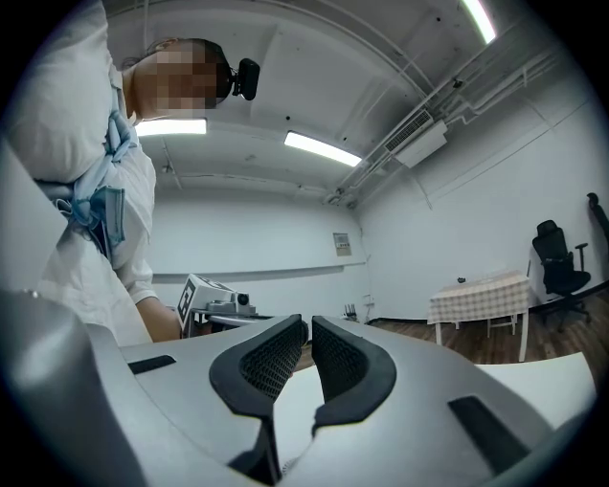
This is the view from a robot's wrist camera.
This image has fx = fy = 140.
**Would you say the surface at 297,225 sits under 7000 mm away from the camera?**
Yes

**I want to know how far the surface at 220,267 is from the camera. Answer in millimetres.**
2049 mm

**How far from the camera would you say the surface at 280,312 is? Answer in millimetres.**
2265 mm

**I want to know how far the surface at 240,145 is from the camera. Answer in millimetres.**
1872 mm

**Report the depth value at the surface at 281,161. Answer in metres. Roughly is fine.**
2.31 m

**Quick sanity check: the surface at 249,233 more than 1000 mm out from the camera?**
Yes

